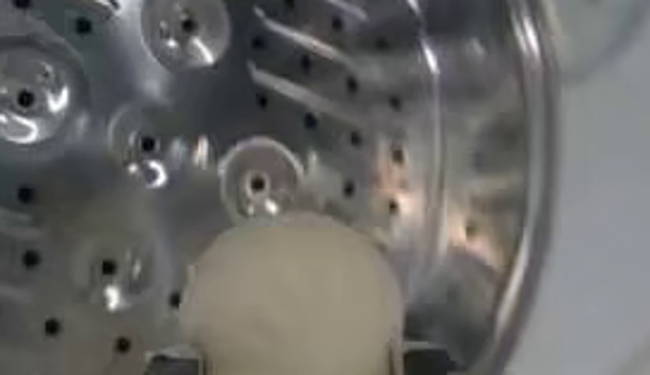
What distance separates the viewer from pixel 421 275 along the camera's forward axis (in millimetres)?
345

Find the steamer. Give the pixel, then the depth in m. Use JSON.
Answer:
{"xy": [101, 137], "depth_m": 0.299}

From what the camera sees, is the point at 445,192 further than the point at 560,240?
No

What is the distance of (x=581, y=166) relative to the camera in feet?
1.945

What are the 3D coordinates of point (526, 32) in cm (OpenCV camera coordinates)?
(7.7, -6.0, 30.7)

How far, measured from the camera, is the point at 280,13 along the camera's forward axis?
0.335m

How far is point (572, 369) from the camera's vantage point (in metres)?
0.585

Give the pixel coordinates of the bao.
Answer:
[292,309]

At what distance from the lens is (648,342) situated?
61.8 centimetres

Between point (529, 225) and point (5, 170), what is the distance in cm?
19.8

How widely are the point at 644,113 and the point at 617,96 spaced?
0.029 meters

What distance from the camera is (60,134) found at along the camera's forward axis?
29.2 cm

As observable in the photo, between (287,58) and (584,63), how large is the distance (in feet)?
1.104

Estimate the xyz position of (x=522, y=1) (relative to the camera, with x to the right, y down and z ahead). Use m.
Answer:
(0.075, -0.071, 0.304)

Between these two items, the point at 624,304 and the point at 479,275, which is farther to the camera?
the point at 624,304

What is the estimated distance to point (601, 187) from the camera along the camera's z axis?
23.63 inches

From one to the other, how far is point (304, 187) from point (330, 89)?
45 millimetres

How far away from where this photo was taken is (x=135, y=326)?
308 mm
